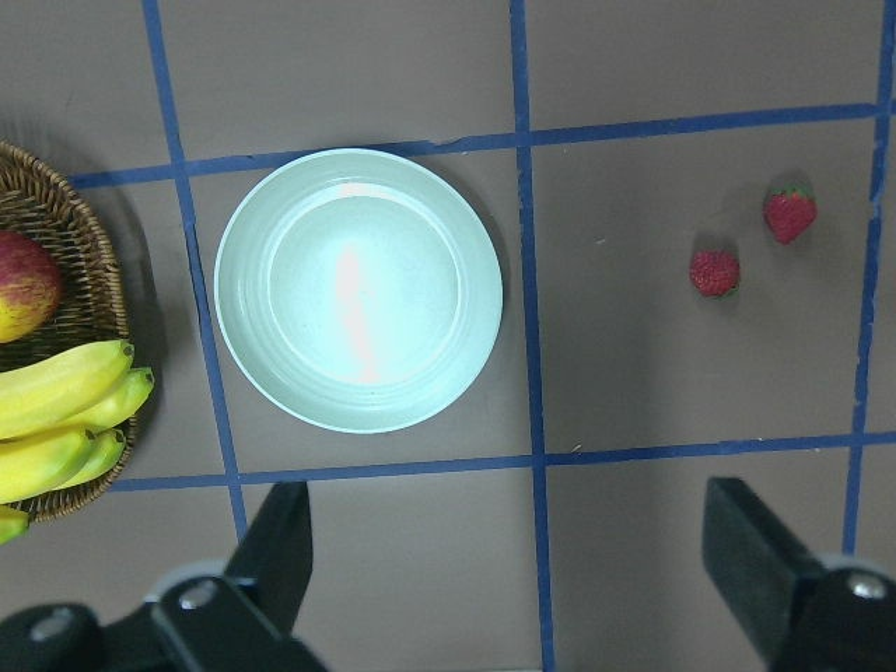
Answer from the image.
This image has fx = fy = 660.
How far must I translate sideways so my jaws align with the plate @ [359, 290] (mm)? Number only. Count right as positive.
-89

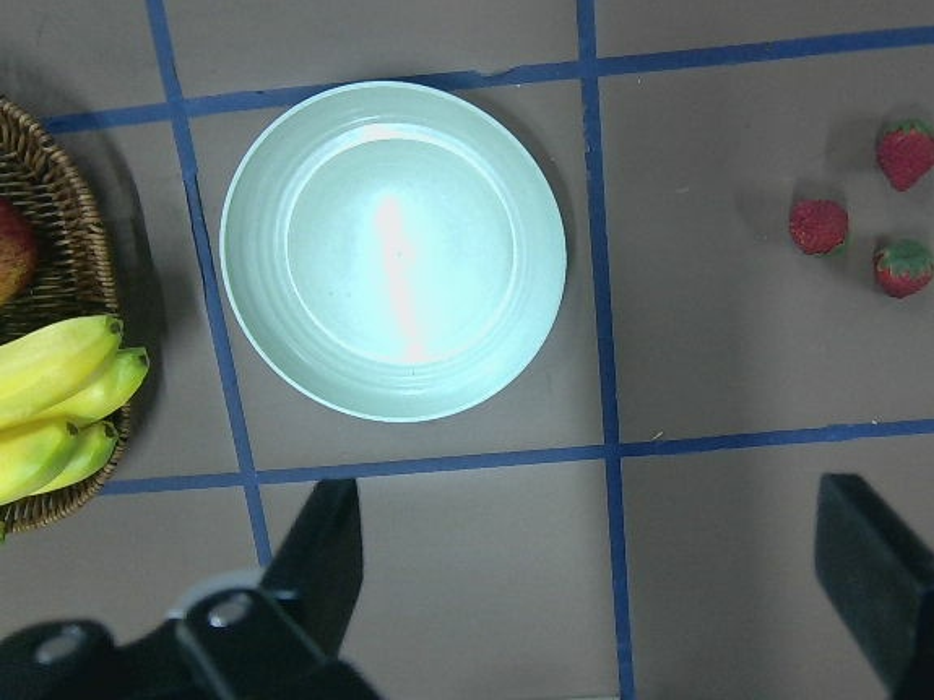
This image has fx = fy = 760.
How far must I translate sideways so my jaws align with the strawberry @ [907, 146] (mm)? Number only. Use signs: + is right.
+185

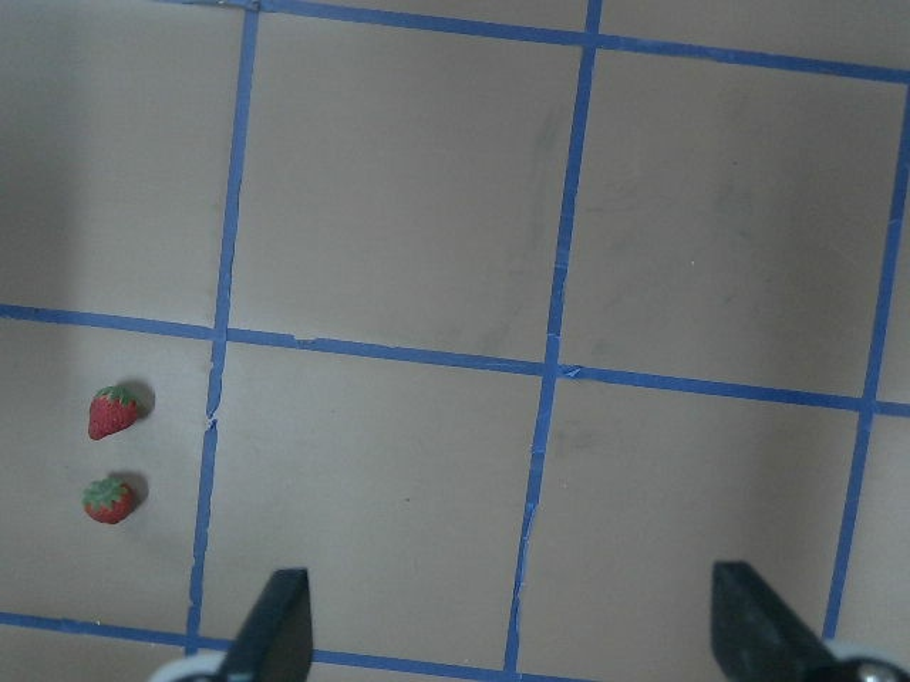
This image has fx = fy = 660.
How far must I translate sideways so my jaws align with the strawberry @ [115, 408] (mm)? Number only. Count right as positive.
-254

